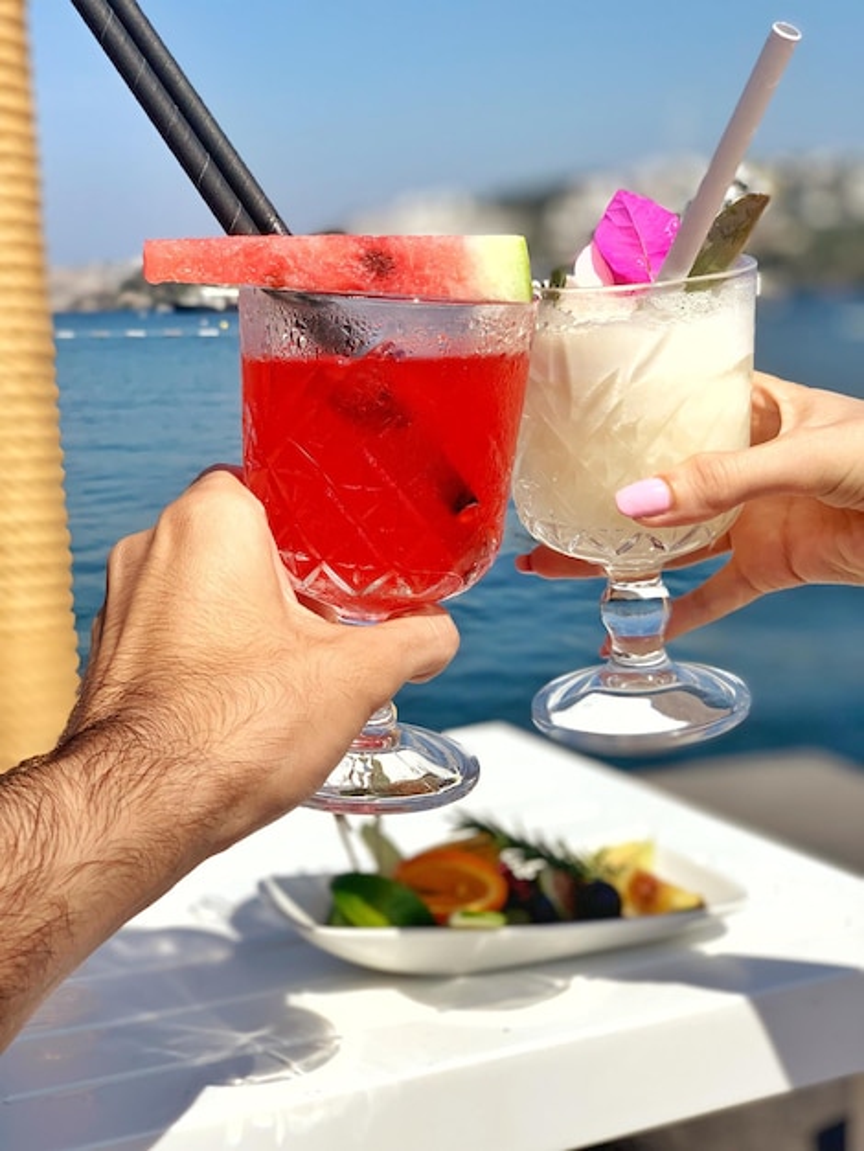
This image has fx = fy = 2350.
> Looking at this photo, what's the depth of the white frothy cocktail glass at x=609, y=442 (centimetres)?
about 84.1 centimeters
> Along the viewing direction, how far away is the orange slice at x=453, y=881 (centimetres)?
about 108.8 centimeters
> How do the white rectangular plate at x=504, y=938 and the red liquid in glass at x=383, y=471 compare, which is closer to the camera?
the red liquid in glass
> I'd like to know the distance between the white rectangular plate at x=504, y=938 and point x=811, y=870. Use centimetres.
about 20.7 centimeters
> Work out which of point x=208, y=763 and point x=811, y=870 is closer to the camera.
point x=208, y=763
